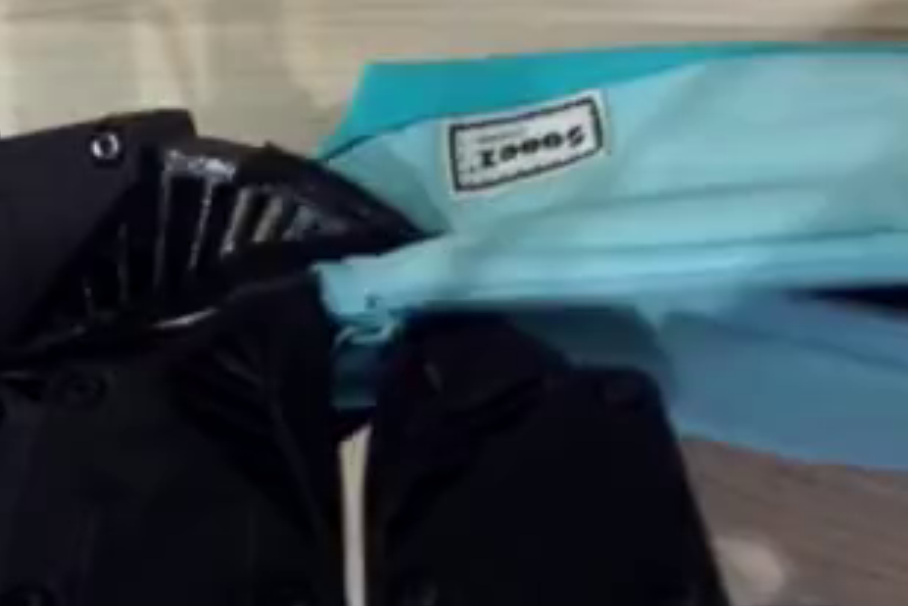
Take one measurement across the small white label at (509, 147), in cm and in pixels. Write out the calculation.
Actual size: about 3.1 cm
Opposite edges: (445, 160), (603, 128)
Size in the image = sqrt((603 - 445)^2 + (160 - 128)^2) = 161 px
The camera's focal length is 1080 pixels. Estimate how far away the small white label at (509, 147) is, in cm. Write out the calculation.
Distance = focal length * actual size / size in the image = 1080 * 3.1 / 161 = 20.8 cm
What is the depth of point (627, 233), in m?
0.19
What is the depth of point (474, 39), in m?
0.32
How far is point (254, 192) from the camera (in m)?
0.18
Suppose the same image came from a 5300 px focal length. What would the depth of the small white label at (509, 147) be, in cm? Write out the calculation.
Distance = focal length * actual size / size in the image = 5300 * 3.1 / 161 = 102.0 cm
